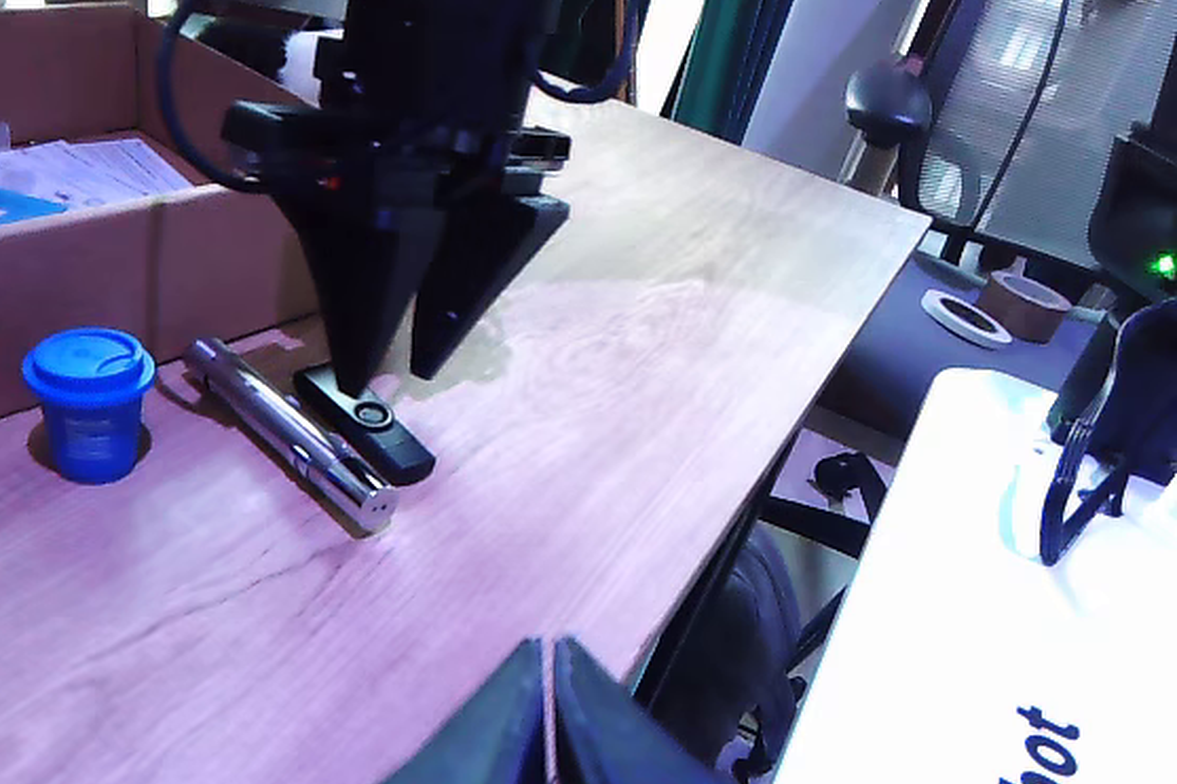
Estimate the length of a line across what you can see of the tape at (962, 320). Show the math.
Real span ≈ 12.3 cm
Edges: (922, 299), (1009, 342)
Span in the image = sqrt((1009 - 922)^2 + (342 - 299)^2) = 97 px
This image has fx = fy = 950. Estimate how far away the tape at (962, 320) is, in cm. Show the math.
Depth = focal length * real span / span in the image = 950 * 12.3 / 97 = 120.5 cm
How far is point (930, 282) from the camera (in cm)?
134.6
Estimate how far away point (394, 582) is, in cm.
30.7
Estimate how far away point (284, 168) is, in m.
0.277
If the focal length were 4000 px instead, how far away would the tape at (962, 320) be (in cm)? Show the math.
Depth = focal length * real span / span in the image = 4000 * 12.3 / 97 = 507.2 cm
